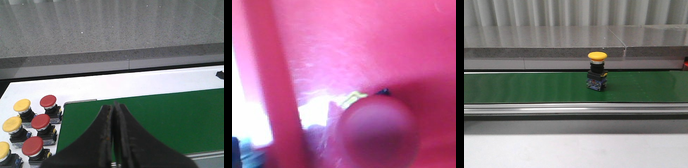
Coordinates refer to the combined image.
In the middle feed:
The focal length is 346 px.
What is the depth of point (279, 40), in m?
0.23
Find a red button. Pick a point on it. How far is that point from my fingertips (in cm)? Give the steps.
Where the fingertips would meet: at (362, 162), depth ≈ 11.7 cm
Red button: at (378, 137), depth ≈ 15.5 cm
Ahead = object depth - fingertip depth = 15.5 - 11.7 = 3.8 cm
Right of the fingertips ≈ 0.9 cm
Down from the fingertips ≈ -0.1 cm
Straight-line distance = sqrt(ahead^2 + right^2 + down^2) = sqrt(3.8^2 + 0.9^2 + (-0.1)^2) = 3.9 cm
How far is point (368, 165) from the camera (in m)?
0.15
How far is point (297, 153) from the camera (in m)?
0.22
